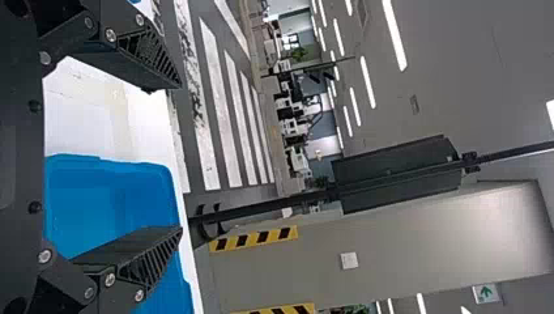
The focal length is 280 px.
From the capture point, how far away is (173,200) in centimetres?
48.8

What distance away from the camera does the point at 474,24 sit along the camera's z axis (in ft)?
8.438

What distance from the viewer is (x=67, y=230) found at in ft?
1.209

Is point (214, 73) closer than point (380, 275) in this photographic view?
No

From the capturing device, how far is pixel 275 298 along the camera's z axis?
2375 millimetres

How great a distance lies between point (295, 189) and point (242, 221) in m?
3.938

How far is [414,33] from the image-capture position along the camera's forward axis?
378.1cm

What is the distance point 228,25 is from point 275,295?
4.644 metres

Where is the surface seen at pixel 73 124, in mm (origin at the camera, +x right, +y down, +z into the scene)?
(-302, -45, 409)

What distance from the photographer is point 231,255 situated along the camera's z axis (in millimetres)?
2464

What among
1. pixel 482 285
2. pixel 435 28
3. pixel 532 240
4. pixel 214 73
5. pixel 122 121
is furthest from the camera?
pixel 214 73

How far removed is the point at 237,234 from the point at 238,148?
5.984ft

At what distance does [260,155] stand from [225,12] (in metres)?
2.769

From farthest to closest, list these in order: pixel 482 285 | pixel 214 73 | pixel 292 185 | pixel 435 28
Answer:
pixel 292 185
pixel 214 73
pixel 435 28
pixel 482 285

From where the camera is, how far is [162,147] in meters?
0.629

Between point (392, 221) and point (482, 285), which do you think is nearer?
point (392, 221)

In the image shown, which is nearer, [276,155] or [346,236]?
[346,236]

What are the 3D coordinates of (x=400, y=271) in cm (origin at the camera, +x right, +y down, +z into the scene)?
(94.6, 92.1, 224.4)

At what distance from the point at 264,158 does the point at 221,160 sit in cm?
277.4

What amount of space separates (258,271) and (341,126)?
5.602m

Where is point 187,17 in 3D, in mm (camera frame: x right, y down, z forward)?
(-1015, -1492, 3050)

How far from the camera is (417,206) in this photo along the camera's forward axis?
89.40 inches

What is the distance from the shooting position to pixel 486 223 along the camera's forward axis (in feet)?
7.125
